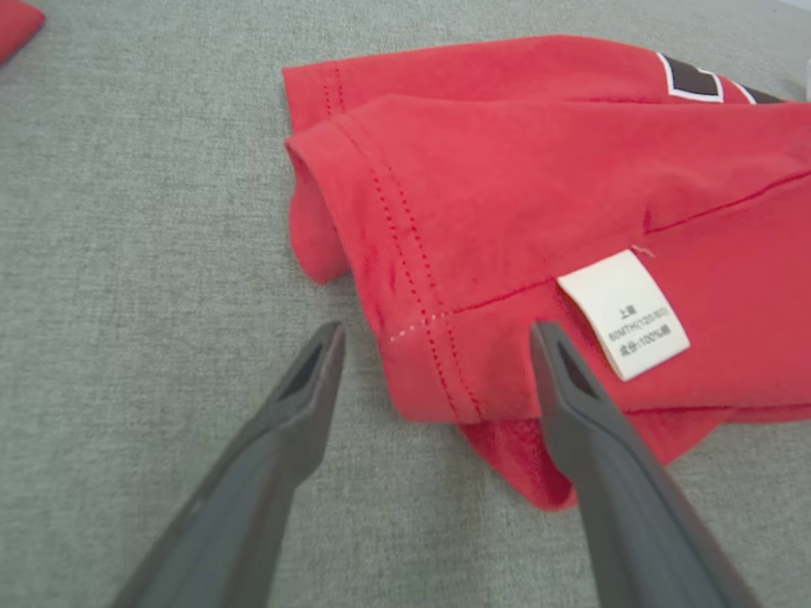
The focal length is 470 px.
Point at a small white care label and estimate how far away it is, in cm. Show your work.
Pixel: (610, 288)
Opposite edges: (594, 263), (658, 363)
Size in the image = sqrt((658 - 594)^2 + (363 - 263)^2) = 119 px
Physical size: about 3.0 cm
Distance = focal length * physical size / size in the image = 470 * 3.0 / 119 = 11.8 cm
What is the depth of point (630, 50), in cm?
17.9
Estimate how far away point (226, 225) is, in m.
0.127
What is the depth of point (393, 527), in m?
0.108
